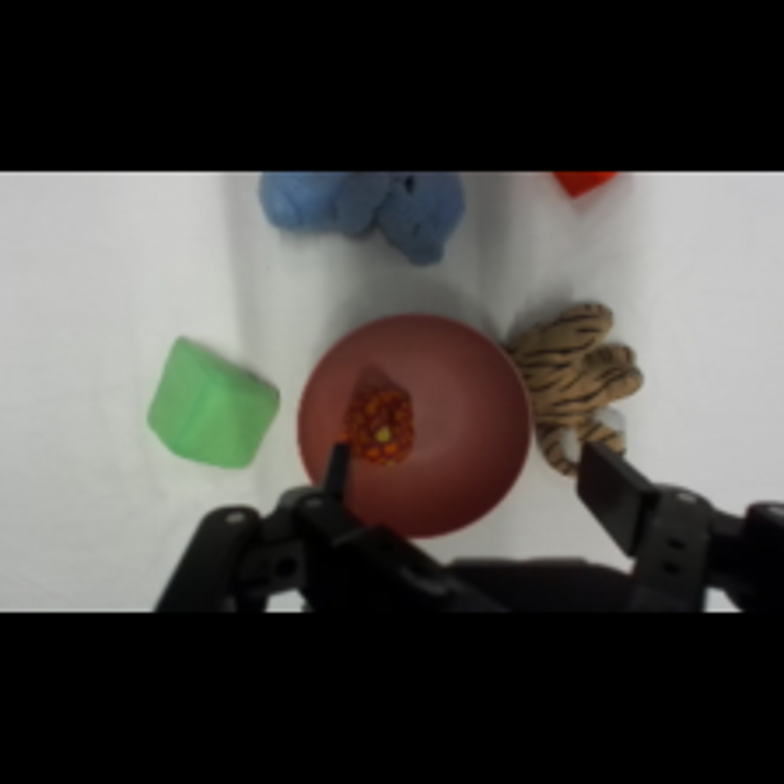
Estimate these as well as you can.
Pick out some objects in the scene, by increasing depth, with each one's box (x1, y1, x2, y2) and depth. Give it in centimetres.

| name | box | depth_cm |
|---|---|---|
| blue plush toy | [262, 172, 466, 266] | 29.4 |
| tiger striped plush toy | [508, 304, 644, 476] | 31.3 |
| green block | [147, 340, 280, 469] | 32.7 |
| orange beaded ball | [343, 388, 413, 466] | 34.0 |
| red bowl | [298, 315, 532, 539] | 36.1 |

